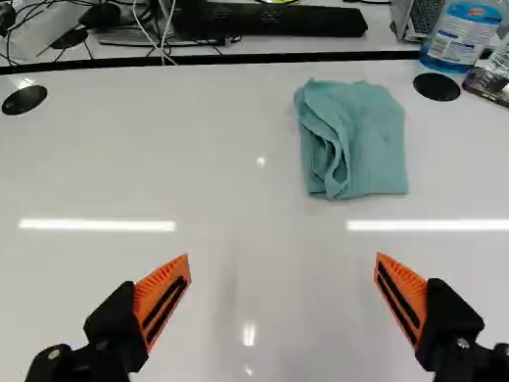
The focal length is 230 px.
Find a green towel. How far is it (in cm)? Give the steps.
Pixel: (350, 141)
Opposite edges: (300, 140), (403, 136)
Size in pixels = √((403 − 300)² + (140 − 136)²) = 103 px
Physical size ≈ 16.3 cm
Depth = focal length × physical size / size in pixels = 230 × 16.3 / 103 = 36.4 cm
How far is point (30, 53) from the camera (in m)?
0.506
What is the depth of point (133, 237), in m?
0.312
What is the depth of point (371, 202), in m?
0.338
